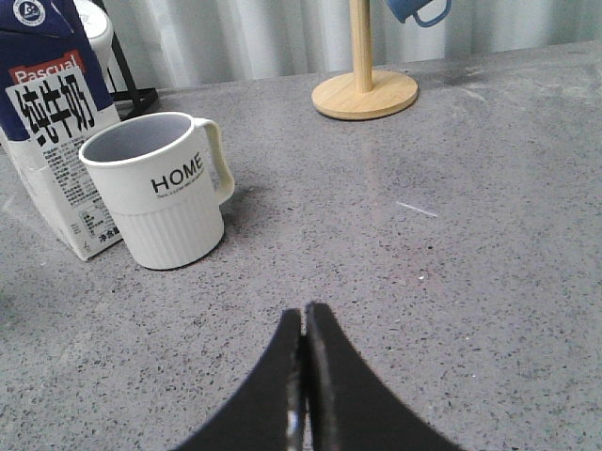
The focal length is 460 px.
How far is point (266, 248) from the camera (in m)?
0.36
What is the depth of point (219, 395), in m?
0.26
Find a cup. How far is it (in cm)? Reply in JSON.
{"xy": [149, 174], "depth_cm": 30.7}
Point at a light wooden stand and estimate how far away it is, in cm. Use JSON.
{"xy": [362, 94], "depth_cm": 55.4}
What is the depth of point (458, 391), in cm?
23.6
